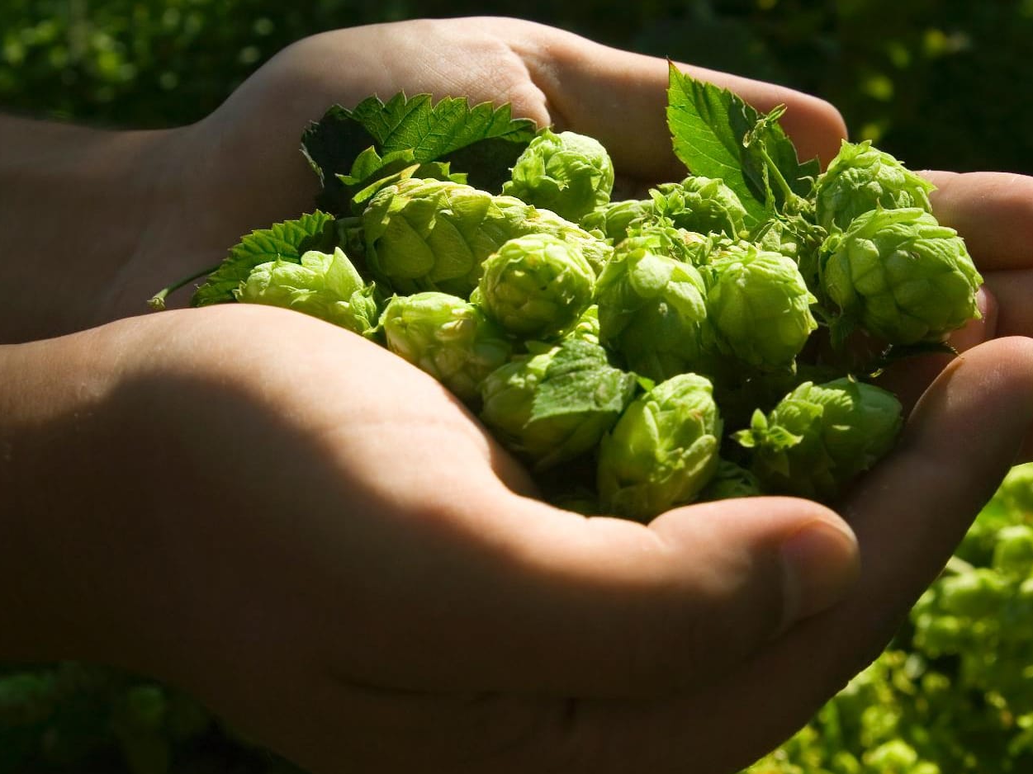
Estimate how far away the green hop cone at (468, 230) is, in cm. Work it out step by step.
Opposite edges: (362, 235), (612, 248)
Actual size ≈ 4.6 cm
Size in the image = sqrt((612 - 362)^2 + (248 - 235)^2) = 250 px
Focal length ≈ 2920 px
Depth = focal length * actual size / size in the image = 2920 * 4.6 / 250 = 53.7 cm
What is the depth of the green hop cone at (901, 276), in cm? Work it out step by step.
Opposite edges: (821, 278), (982, 278)
Actual size ≈ 2.9 cm
Size in the image = 982 - 821 = 161 px
Depth = focal length * actual size / size in the image = 2920 * 2.9 / 161 = 52.6 cm
